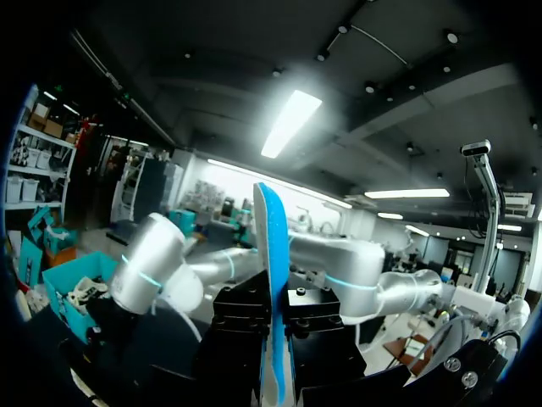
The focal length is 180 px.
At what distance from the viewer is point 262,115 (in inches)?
123.46

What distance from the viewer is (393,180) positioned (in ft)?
12.191

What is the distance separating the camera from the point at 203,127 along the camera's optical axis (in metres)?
4.289

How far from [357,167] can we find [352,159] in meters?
0.376

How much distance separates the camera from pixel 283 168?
203.68 inches

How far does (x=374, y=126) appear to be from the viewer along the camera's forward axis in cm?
195.3

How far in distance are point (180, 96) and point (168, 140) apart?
1.813 metres

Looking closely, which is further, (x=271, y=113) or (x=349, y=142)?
(x=271, y=113)

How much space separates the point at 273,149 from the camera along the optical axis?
3.262m

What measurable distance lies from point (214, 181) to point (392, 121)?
476.8cm

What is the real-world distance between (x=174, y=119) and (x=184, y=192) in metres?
2.168

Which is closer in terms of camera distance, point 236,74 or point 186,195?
point 236,74

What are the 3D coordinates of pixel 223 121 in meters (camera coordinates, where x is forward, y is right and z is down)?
(3.757, -1.223, -2.038)

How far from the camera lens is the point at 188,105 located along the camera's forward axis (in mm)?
3327

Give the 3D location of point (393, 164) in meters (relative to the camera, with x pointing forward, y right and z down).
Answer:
(2.889, 2.300, -0.862)

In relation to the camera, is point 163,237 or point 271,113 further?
point 271,113

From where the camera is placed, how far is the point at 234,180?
5208 mm
